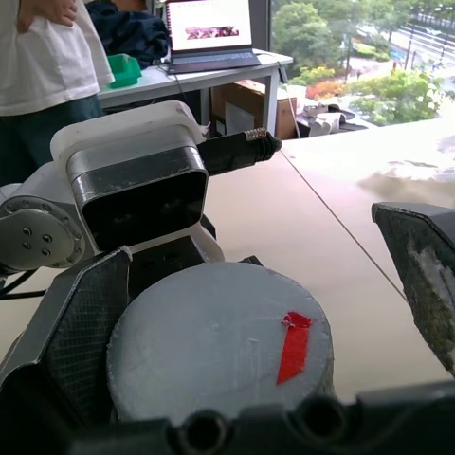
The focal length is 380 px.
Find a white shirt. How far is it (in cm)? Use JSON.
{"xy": [6, 71], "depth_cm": 87.6}
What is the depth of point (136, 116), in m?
0.131
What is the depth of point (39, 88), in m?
0.901
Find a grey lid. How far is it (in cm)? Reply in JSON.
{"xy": [195, 345], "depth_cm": 7.8}
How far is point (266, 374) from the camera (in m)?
0.072
